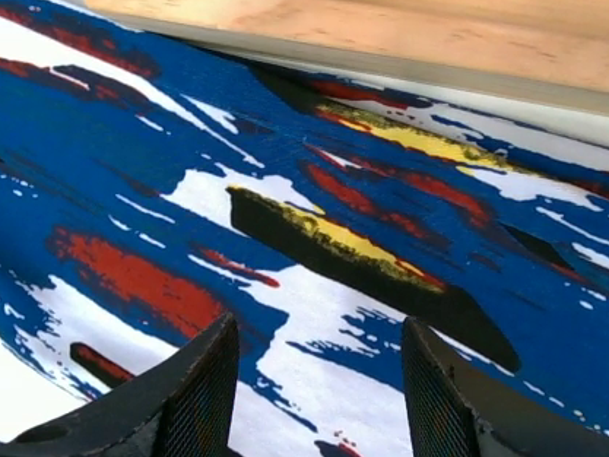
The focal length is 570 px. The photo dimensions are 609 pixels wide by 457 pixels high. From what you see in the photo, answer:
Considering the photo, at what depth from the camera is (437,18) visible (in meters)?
0.199

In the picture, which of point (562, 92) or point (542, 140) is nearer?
point (562, 92)

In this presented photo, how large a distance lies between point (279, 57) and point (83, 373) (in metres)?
0.187

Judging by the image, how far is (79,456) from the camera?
5.7cm

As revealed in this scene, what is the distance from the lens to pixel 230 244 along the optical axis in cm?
27.0

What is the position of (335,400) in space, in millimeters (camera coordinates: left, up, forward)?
(-14, -79, 259)

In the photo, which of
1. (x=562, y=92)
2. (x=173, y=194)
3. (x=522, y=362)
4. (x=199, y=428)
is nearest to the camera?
(x=199, y=428)

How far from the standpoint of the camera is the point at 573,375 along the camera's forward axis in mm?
224

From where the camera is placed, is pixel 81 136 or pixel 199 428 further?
pixel 81 136

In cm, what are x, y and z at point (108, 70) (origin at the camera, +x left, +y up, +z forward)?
(9.4, 7.6, 28.3)

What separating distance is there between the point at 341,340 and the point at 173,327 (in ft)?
0.279

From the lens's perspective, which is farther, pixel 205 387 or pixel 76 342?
pixel 76 342

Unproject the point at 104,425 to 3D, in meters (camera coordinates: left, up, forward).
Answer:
(0.028, -0.027, 0.078)

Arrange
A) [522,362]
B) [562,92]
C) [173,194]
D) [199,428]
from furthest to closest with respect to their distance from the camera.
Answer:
[173,194] > [522,362] > [562,92] > [199,428]

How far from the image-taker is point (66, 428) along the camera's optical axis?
77mm

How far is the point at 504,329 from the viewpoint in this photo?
0.231 meters

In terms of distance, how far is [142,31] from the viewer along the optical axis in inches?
10.69

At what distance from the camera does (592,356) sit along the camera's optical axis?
222 millimetres

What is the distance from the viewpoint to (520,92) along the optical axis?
217 millimetres

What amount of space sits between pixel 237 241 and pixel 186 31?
93mm

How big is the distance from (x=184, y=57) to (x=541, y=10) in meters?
0.155

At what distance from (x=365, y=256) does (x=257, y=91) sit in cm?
8.8

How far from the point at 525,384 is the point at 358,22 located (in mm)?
158
